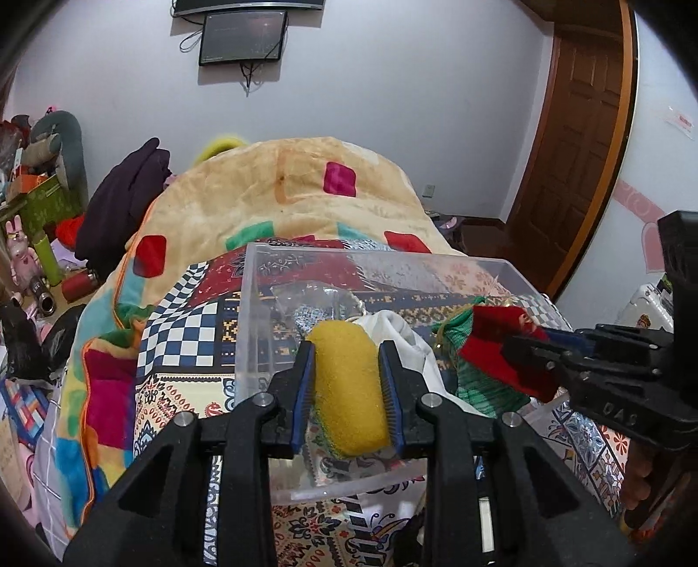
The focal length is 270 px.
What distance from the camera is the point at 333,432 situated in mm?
90

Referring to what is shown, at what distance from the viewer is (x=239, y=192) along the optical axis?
1.763ft

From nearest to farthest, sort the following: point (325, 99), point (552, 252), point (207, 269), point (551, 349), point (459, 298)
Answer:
point (551, 349) → point (459, 298) → point (207, 269) → point (325, 99) → point (552, 252)

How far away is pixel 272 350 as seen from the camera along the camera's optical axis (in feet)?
0.659

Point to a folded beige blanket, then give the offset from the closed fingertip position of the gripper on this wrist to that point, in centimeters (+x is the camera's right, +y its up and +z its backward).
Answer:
(296, 192), offset (-11.8, 23.5, -44.1)

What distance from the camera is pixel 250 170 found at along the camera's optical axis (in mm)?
550

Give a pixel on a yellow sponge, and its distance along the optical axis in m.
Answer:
(347,388), 0.098 m

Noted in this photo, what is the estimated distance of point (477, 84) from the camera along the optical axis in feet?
4.081

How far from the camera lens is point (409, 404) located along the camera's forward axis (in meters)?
0.075

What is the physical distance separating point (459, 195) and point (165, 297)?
1968mm

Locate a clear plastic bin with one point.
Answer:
[257,314]

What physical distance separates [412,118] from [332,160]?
1059mm

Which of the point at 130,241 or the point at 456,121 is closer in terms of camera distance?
the point at 130,241

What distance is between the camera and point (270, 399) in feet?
0.241

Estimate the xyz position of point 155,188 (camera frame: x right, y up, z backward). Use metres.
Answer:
(-0.503, 0.241, -0.533)

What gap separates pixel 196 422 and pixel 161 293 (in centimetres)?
43.4

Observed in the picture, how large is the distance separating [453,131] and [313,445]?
1.825 metres

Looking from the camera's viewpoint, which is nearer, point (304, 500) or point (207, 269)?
point (304, 500)

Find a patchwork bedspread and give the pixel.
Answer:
[183,331]

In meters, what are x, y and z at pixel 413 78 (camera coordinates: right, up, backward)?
(0.364, 1.147, -1.167)

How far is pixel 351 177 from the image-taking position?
24.99 inches

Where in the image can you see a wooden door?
(576,144)
